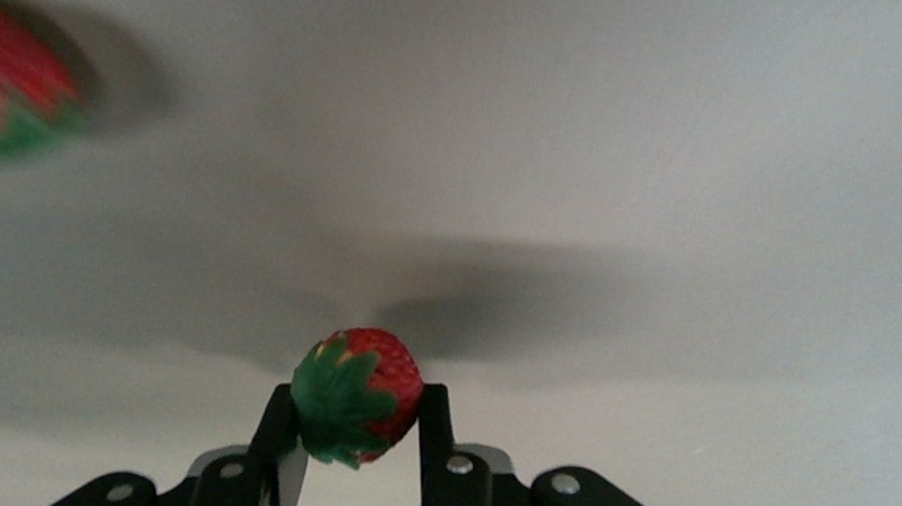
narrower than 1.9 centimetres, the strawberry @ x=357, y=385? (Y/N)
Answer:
N
